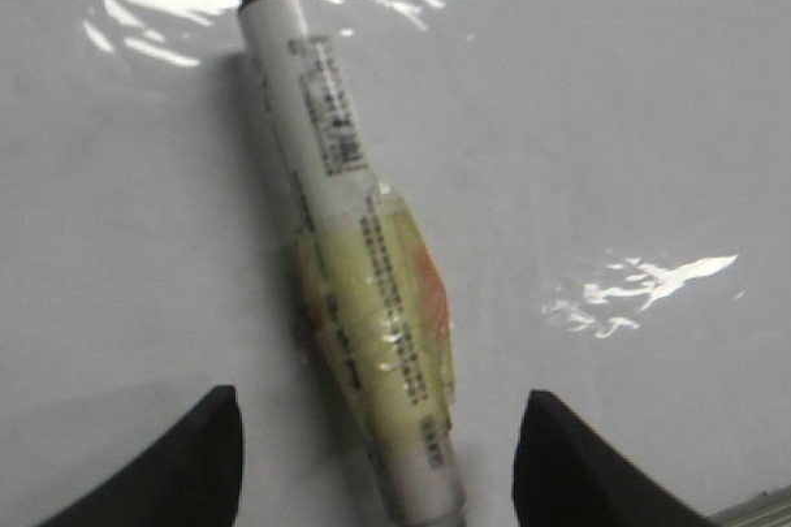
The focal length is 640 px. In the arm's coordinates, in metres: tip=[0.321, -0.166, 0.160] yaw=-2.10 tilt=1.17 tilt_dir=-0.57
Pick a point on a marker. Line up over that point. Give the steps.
Marker: pixel (345, 225)
Spot straight below the gripper: (382, 433)
Gap right in the image ≈ -0.010 m
Gap up in the image ≈ 0.019 m
Image right, in the arm's axes = (cos(yaw), sin(yaw)) = (cos(-2.10), sin(-2.10)) = (-0.505, -0.863)
Image up, in the arm's axes = (-sin(yaw), cos(yaw)) = (0.863, -0.505)
Move = gap right * image right + gap up * image up = -0.010 * (-0.505, -0.863) + 0.019 * (0.863, -0.505) = (0.021, -0.001) m
Target = tip + move = (0.321, -0.166) + (0.021, -0.001) = (0.342, -0.167) m
Distance to move = sqrt(0.021^2 + (-0.001)^2) = 0.021 m
Lined up already (within 0.02 m)? 0.021 >= 0.02, so no
